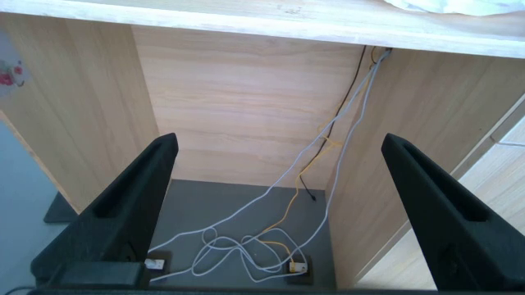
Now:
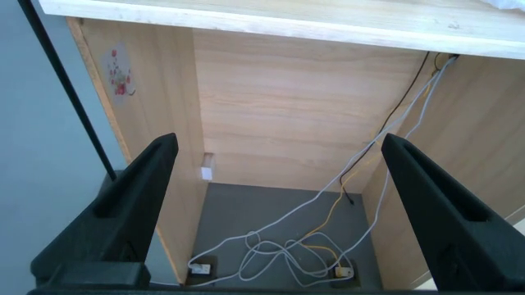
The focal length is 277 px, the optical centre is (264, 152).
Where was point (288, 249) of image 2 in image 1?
[243, 245]
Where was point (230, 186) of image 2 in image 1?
[193, 182]
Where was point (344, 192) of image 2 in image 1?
[305, 189]
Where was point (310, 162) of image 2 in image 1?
[268, 158]
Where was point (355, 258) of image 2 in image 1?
[310, 253]
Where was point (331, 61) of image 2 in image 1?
[271, 55]
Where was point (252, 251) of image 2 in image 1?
[207, 246]
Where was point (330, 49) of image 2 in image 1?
[268, 44]
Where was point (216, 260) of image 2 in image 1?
[170, 256]
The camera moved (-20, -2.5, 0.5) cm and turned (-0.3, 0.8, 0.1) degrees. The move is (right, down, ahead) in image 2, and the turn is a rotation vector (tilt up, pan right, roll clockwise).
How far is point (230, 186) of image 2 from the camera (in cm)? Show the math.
Match in image 1: (193, 182)
Lens distortion: small
Without the rotation = (193, 182) rotated by (0.3, -0.8, -0.1) degrees = (189, 181)
Disparity in x = 189 - 230 = -41 px
Pixels from centre = 189 - 264 = -75 px
Depth = (focal length · move right - pixels from centre · move ahead) / disparity = (277 · (-20) - (-75) · 0.5) / (-41) = (-5540 - (-37.5)) / (-41) = -5502.5 / (-41) = 134.2 cm
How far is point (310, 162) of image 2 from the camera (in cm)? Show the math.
Match in image 1: (268, 158)
Lens distortion: small
Without the rotation = (268, 158) rotated by (0.3, -0.8, -0.1) degrees = (264, 157)
Disparity in x = 264 - 310 = -46 px
Pixels from centre = 264 - 264 = 0 px
Depth = (focal length · move right - pixels from centre · move ahead) / disparity = (277 · (-20) - 0 · 0.5) / (-46) = (-5540 - 0) / (-46) = -5540 / (-46) = 120.4 cm
